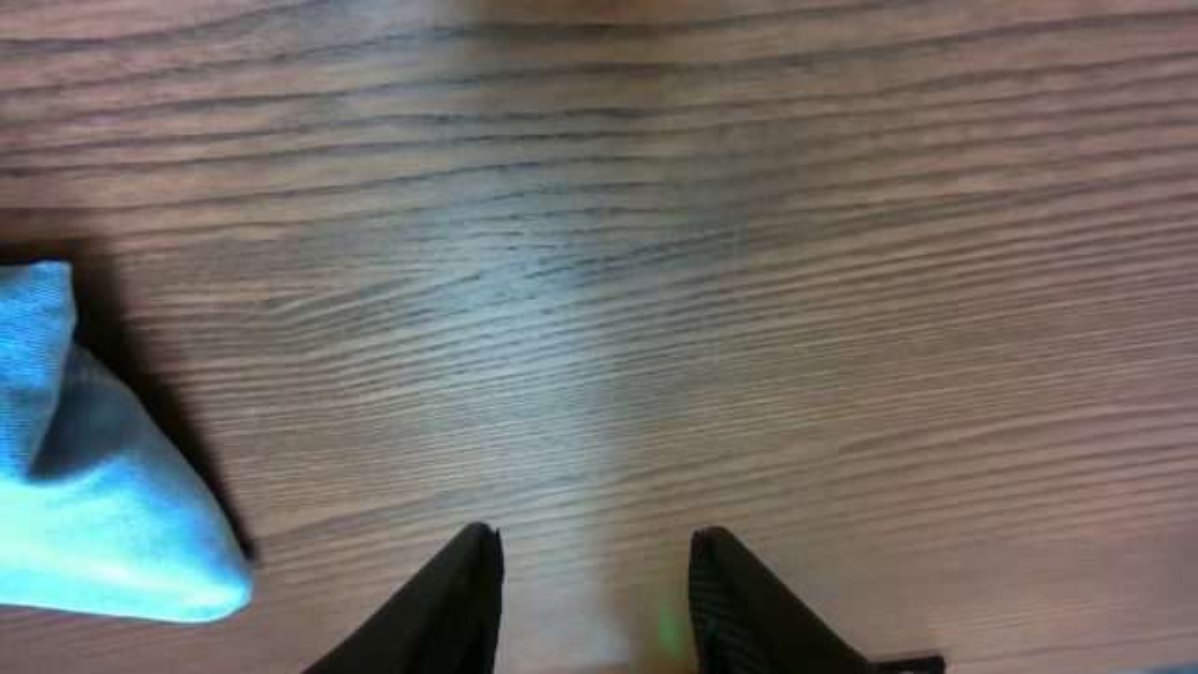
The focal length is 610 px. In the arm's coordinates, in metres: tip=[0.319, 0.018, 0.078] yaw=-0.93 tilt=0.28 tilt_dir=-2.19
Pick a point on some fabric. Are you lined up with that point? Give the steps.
Fabric: at (118, 549)
Spot straight below the gripper: (566, 260)
Error right in the picture ≈ -0.142 m
Error up in the picture ≈ -0.084 m
Picture right, in the arm's axes = (cos(yaw), sin(yaw)) = (cos(-0.93), sin(-0.93)) = (0.598, -0.802)
Picture up, in the arm's axes = (-sin(yaw), cos(yaw)) = (0.802, 0.598)
Move = error right × picture right + error up × picture up = -0.142 × (0.598, -0.802) + (-0.084) × (0.802, 0.598) = (-0.152, 0.064) m
Target = tip + move = (0.319, 0.018) + (-0.152, 0.064) = (0.167, 0.082) m
Length of the move = √((-0.152)² + 0.064²) = 0.165 m
Lined up (within 0.02 m)? 0.165 ≥ 0.02, so no
